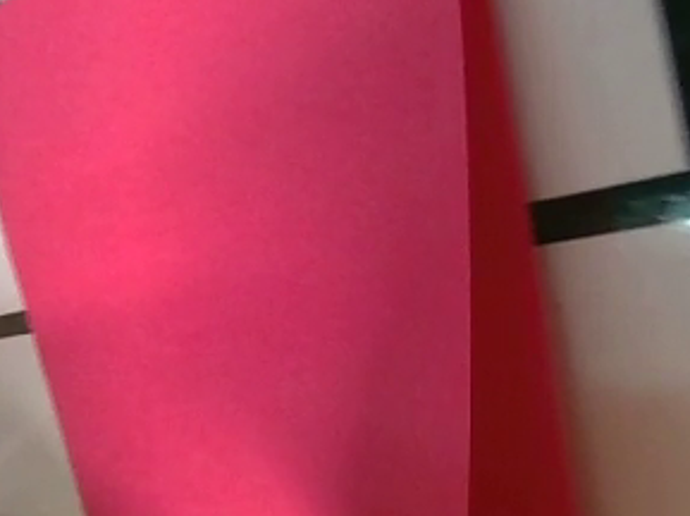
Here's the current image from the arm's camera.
### Can you tell how far the point at (383,22) is from the camera? Answer in a sentence.
The point at (383,22) lies at roughly 0.090 m from the camera.

### Depth to the point at (567,462), please. Answer in a sentence.
The photo places the point at (567,462) at a depth of 0.088 m.

### The point at (161,146) nearer to the lens than the point at (526,459)?
No.

### distance from camera to the point at (282,213)? Answer in a sentence.
In camera coordinates, the point at (282,213) has a depth of 0.103 m.

### Check: the point at (311,22) nearer than 0.15 m to camera?
Yes.

